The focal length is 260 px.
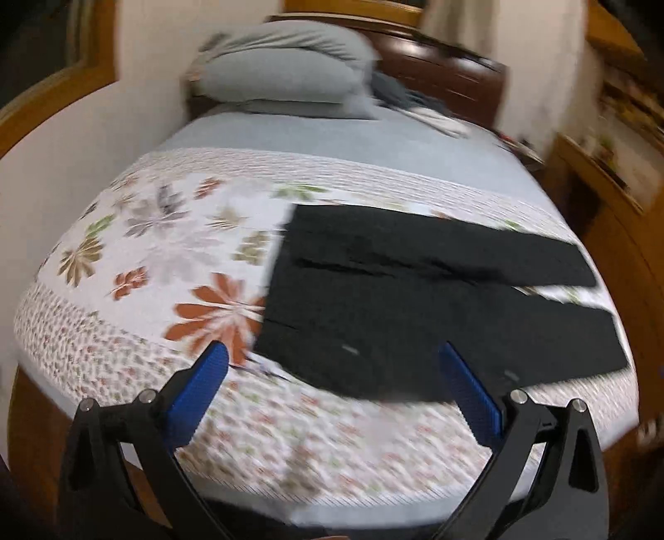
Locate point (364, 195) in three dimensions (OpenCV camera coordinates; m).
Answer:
(0.079, -0.201, 0.624)

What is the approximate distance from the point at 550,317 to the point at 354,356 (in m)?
0.443

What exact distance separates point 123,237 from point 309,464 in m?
0.542

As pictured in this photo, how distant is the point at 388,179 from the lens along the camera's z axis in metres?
0.697

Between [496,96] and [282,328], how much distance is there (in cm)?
215.9

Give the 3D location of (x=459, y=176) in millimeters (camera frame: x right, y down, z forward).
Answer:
(453, -354, 786)

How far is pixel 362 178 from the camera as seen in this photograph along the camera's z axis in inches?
26.75

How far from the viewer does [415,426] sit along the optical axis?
0.278 metres

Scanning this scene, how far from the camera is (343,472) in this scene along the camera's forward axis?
23.6 centimetres

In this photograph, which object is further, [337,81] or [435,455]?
[337,81]

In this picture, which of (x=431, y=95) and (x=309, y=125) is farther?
(x=431, y=95)

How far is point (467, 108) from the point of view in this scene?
1396 millimetres

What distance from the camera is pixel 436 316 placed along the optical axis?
38.1cm

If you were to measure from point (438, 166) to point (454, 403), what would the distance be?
31.34 inches

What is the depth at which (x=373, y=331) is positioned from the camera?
354mm

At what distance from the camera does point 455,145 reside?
99.8 centimetres

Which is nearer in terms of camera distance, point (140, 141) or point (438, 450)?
point (438, 450)

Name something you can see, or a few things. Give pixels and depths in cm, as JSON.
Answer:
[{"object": "dark wooden headboard", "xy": [452, 79], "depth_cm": 125.7}]
